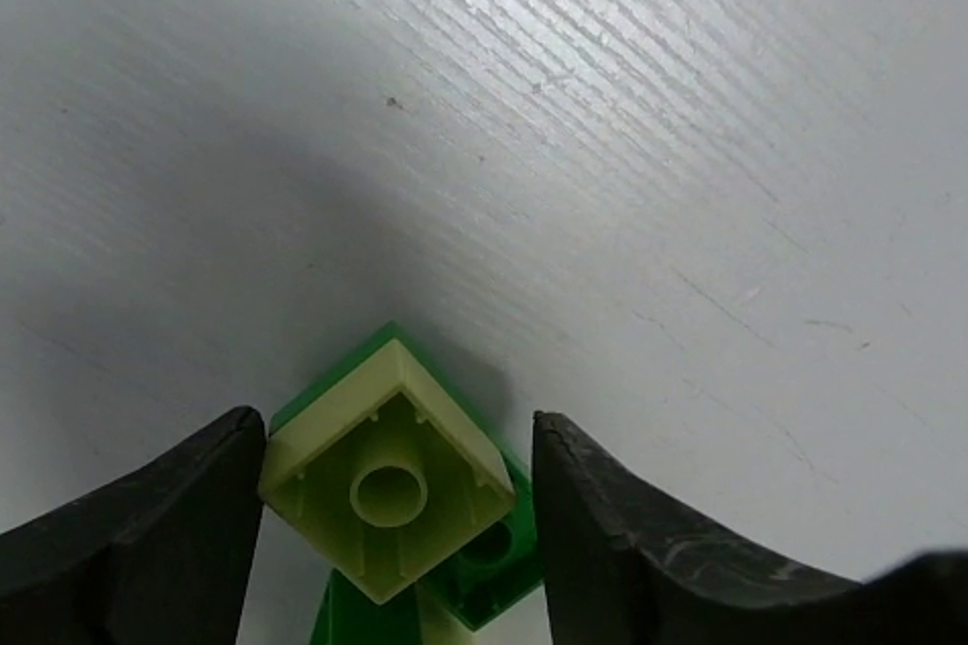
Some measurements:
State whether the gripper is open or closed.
partly open
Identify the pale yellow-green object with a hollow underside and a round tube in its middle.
a toy building brick
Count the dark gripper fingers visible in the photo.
There are two dark gripper fingers.
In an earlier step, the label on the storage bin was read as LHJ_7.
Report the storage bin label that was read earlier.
LHJ_7
